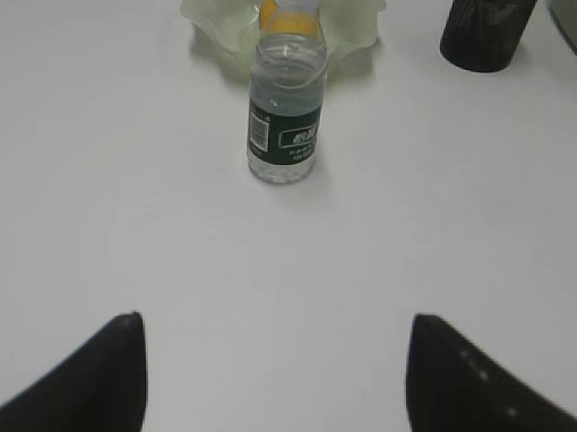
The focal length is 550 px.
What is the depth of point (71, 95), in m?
0.541
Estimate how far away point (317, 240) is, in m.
0.437
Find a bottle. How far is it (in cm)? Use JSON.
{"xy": [291, 60], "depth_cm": 39.1}
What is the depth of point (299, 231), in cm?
44.2
